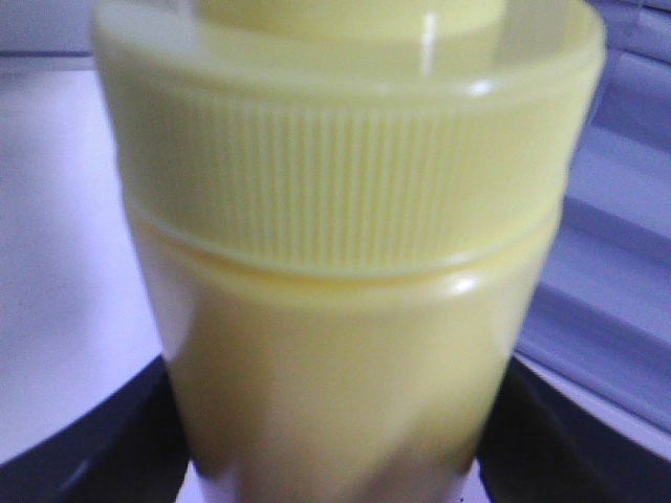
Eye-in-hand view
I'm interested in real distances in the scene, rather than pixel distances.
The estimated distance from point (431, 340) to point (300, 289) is 2.0 cm.
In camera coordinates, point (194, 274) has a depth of 6.4 cm.
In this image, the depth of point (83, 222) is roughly 24.2 cm.
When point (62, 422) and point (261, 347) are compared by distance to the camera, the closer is point (261, 347).
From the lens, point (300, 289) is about 6.0 cm away.
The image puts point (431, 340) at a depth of 6.9 cm.
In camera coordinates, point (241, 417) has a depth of 7.4 cm.
